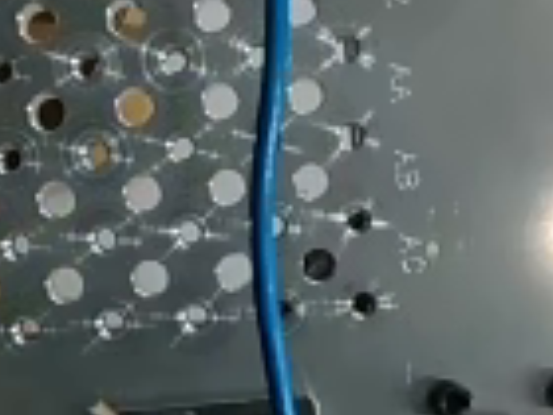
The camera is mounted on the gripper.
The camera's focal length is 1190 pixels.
Input: Estimate the distance from the camera to the surface at (49,112). (in m)
Output: about 0.280 metres
Input: For the log: distance between the surface at (49,112) and the surface at (523,65) (m)?
Output: about 0.111 metres
Input: Does the surface at (416,148) fall at a range of less than 0.2 metres from the camera?
Output: no
